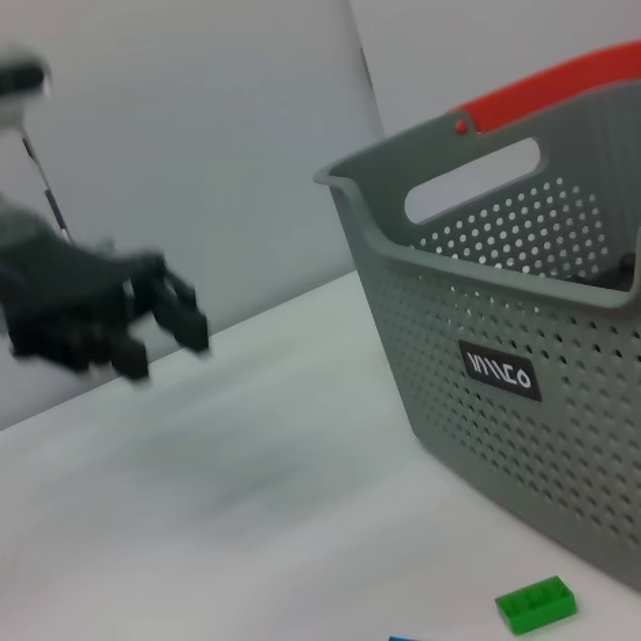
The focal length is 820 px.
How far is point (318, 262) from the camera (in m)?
0.966
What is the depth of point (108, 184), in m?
0.888
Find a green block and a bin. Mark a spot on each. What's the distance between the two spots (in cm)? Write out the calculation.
Green block: pixel (535, 603), depth ≈ 38.5 cm
Bin: pixel (503, 300), depth ≈ 37.3 cm
Gap in the image plane ≈ 14.1 cm
Depth gap = 38.5 − 37.3 = 1.2 cm
Total distance = √(gap in the image plane² + depth gap²) = √(14.1² + 1.2²) = 14.2 cm
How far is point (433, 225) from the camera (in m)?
0.578
